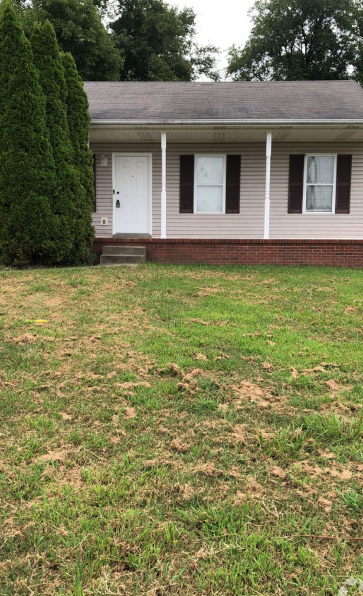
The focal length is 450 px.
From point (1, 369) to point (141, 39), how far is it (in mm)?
27140

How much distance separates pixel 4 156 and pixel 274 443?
753 centimetres

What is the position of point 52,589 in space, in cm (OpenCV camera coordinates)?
(-46, 103, 160)

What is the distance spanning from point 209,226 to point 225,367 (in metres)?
8.43

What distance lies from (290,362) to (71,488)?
205cm

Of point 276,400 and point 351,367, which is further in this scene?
point 351,367

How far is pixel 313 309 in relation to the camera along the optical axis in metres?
5.30

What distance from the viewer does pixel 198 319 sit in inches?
189

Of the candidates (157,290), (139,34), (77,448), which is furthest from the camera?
(139,34)

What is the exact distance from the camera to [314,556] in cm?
174

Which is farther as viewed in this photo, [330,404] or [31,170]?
[31,170]

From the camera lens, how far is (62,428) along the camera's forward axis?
2640mm

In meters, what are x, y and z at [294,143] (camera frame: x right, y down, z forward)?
(2.82, -3.85, 11.26)

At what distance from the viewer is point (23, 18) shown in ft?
67.3

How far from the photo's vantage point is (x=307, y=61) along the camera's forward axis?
88.6 feet

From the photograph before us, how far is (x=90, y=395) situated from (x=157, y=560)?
1.46m

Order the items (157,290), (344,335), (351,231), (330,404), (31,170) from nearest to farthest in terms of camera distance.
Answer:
(330,404)
(344,335)
(157,290)
(31,170)
(351,231)

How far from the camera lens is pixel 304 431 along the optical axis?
2.59m

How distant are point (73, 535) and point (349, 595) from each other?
106cm

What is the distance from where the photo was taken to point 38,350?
3817 mm

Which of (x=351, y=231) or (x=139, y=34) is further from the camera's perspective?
(x=139, y=34)

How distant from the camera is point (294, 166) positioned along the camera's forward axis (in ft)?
37.3

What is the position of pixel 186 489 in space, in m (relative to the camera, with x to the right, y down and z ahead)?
(0.02, 0.90, 2.12)
